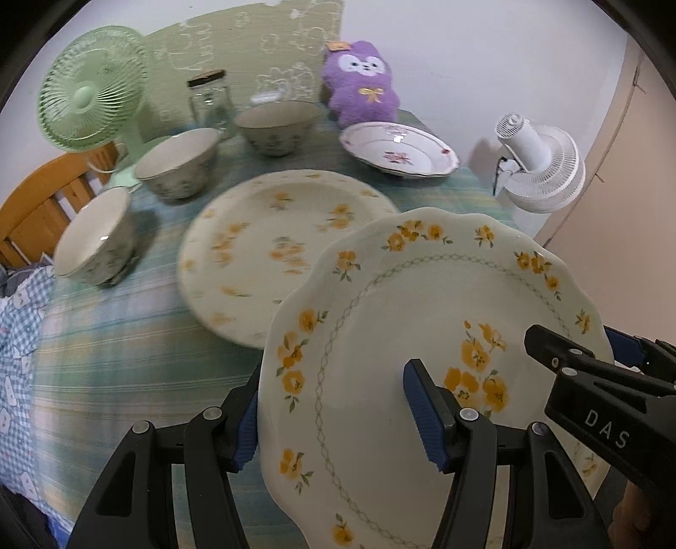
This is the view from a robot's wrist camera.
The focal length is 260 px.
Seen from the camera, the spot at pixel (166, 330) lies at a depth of 0.199 metres.
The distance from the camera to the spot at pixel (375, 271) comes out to 0.137 metres.
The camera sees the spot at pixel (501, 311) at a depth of 0.142 metres.
